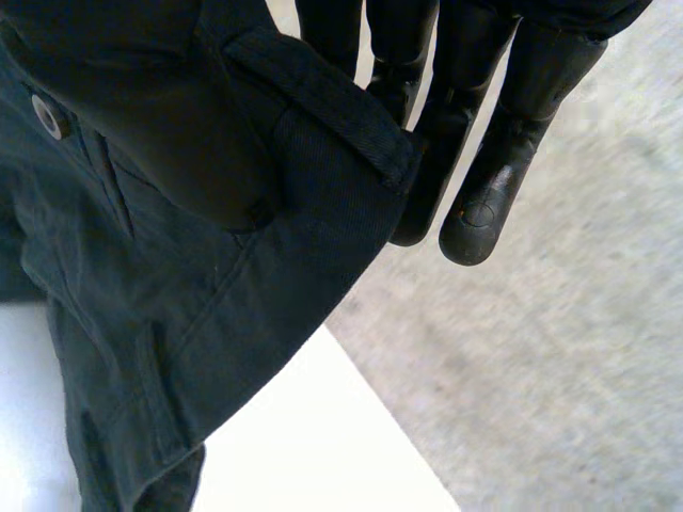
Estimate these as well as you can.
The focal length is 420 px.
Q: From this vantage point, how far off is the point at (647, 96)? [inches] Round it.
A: 23
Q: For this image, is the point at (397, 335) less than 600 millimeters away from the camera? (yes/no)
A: No.
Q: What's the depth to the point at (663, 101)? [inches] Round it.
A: 22
